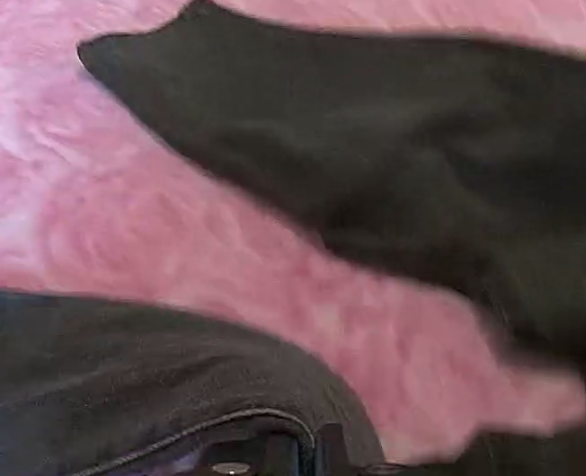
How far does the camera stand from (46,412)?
10.11 inches

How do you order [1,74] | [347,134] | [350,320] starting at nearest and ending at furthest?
[350,320], [347,134], [1,74]

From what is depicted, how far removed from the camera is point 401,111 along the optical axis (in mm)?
406

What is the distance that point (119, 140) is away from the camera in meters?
0.428

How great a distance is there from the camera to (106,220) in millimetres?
375

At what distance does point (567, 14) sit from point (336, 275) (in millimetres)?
434

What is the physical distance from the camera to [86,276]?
34.4cm

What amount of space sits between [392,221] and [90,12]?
354mm

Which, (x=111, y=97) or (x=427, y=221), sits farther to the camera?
(x=111, y=97)

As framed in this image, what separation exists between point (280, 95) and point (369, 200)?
0.107 meters

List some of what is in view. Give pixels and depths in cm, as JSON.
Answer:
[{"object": "pink bedspread", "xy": [10, 152], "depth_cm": 41.7}]

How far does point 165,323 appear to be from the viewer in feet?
0.944

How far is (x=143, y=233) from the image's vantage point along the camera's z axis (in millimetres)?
368

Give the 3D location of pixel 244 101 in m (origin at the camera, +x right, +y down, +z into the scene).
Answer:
(-0.032, -0.090, 0.436)

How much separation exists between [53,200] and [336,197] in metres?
0.168

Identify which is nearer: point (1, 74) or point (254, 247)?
point (254, 247)

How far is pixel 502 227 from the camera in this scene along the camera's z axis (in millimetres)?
358

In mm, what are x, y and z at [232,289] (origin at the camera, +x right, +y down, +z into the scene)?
(-31, 26, 342)
